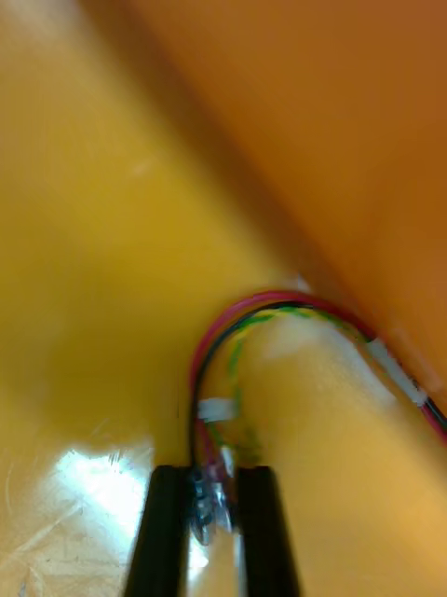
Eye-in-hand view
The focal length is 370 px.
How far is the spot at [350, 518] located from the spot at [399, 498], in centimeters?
approx. 1.6 centimeters
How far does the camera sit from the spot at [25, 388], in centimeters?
approx. 9.0 centimeters
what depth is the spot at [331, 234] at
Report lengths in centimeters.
approx. 8.9 centimeters
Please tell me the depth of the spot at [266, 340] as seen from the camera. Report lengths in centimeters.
approx. 9.3 centimeters
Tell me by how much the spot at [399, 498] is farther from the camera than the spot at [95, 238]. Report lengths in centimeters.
approx. 2.9 centimeters
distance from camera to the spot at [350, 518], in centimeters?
approx. 11.1 centimeters
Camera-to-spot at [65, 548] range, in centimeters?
approx. 10.3 centimeters
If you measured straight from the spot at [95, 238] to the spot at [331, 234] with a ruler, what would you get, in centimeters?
approx. 5.5 centimeters
